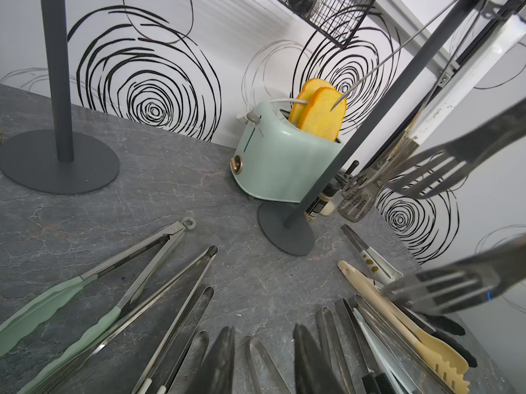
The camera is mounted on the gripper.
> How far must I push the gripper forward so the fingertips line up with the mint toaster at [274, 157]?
35.8 cm forward.
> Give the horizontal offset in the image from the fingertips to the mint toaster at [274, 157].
It comes to 2.3 cm to the right.
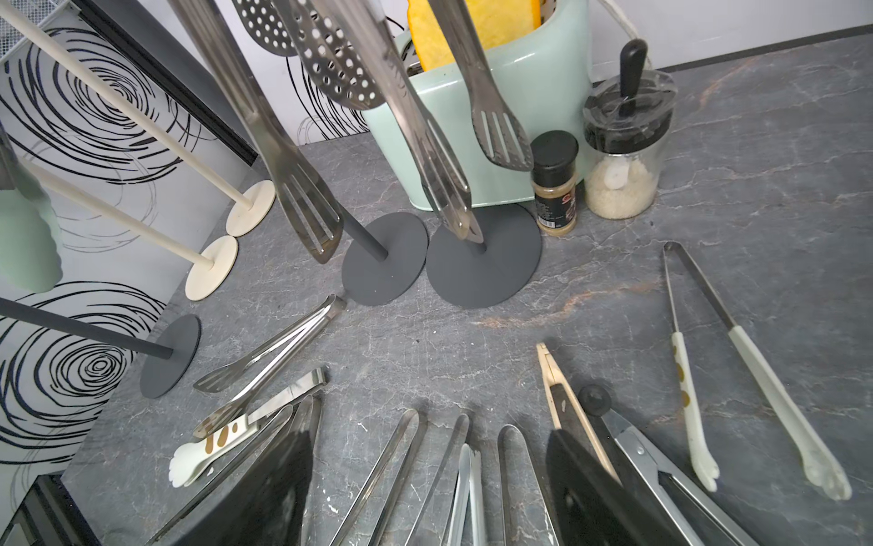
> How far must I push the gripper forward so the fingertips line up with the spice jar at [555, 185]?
21.1 cm forward.
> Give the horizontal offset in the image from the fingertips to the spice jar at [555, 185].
It comes to 11.1 cm to the right.
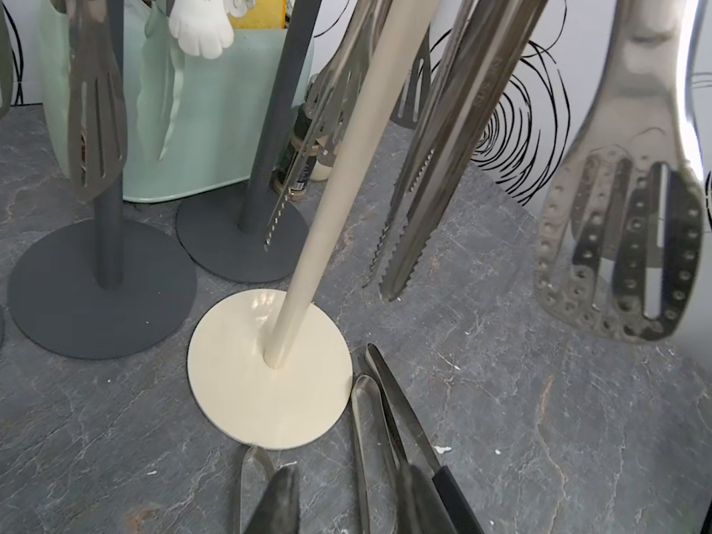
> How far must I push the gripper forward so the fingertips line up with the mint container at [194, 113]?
34.5 cm forward.
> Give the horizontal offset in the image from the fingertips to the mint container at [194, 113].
It comes to 13.6 cm to the left.
